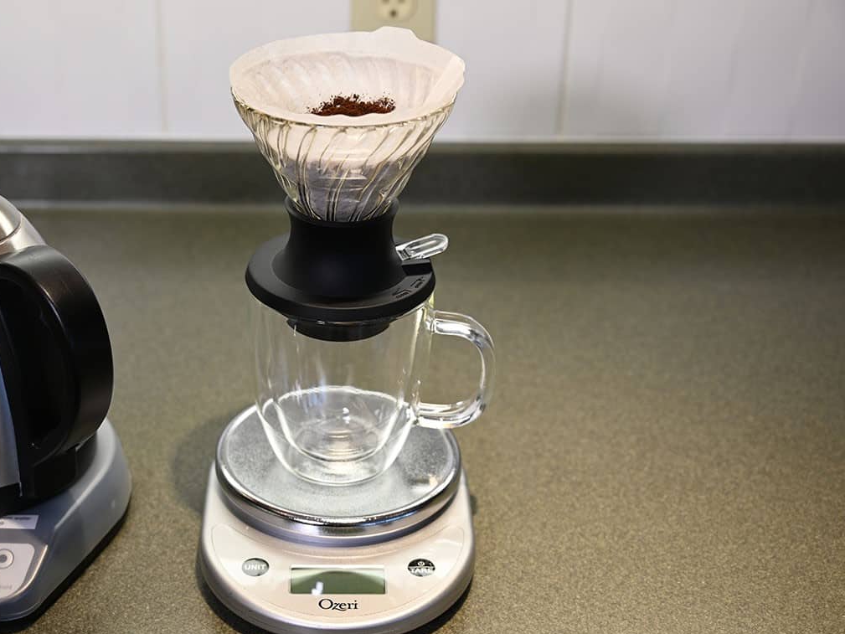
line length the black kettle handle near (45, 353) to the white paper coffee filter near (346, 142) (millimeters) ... 200
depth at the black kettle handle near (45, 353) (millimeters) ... 862
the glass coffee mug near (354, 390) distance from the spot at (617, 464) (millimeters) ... 184
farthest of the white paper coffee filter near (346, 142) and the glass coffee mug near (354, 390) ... glass coffee mug
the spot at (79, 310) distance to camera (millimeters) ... 824
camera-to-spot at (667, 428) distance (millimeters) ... 1059
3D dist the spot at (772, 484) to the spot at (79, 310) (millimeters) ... 456
